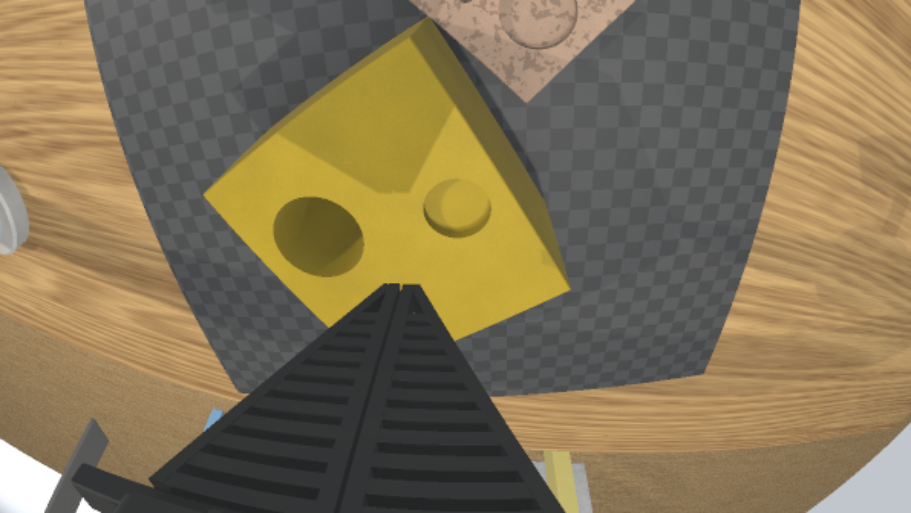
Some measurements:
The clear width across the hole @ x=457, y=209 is 2.6 centimeters.
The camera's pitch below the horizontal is 54°.
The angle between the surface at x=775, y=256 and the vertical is 90°.
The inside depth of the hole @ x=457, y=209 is 0.5 centimeters.
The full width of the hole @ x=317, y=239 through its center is 3.9 centimeters.
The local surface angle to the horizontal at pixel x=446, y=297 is 0°.
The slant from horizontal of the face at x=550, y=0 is 0°.
